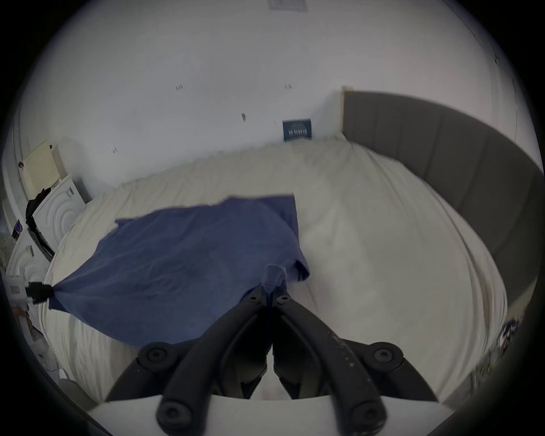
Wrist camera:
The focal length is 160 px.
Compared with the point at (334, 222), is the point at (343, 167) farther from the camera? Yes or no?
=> Yes.
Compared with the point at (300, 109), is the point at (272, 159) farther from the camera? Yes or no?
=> No.
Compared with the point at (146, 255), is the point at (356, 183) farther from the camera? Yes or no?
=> Yes.
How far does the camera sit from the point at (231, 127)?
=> Approximately 0.829 m.
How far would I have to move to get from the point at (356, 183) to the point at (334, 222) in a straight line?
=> Approximately 0.177 m.
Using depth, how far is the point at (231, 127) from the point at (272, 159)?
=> Approximately 0.421 m.
